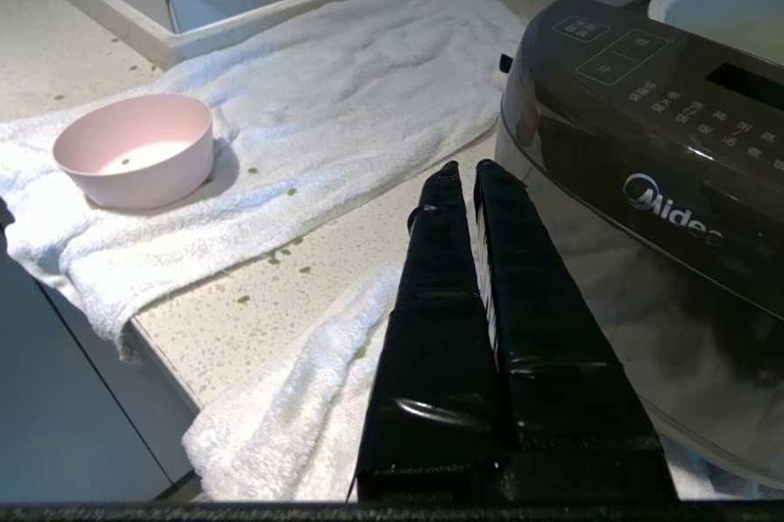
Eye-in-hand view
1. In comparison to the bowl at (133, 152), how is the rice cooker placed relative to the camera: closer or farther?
closer
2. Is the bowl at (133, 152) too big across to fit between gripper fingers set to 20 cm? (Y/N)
N
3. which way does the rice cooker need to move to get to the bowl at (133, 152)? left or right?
left
